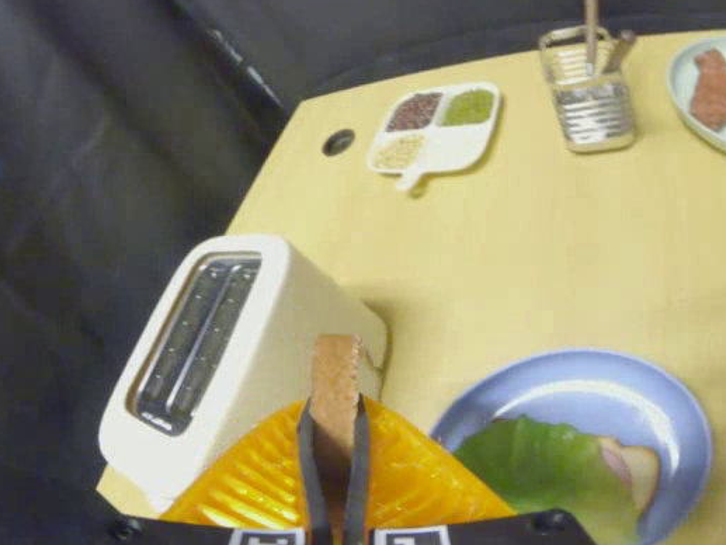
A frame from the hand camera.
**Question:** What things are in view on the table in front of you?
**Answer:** A toaster, a divided dish of beans or grains, a metal utensil holder, a blue plate with a green leaf, and a pale plate with reddish food

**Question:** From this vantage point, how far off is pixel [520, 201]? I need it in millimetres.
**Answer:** 420

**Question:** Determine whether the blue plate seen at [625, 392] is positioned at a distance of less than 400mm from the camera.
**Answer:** yep

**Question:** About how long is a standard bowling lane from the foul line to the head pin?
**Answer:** About 18 metres (60 feet)

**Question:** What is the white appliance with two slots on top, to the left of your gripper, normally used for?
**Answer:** Toasting bread

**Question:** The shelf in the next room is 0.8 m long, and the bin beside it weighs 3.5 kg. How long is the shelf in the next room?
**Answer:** The shelf in the next room is 0.8 m long.

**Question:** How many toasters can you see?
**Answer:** One

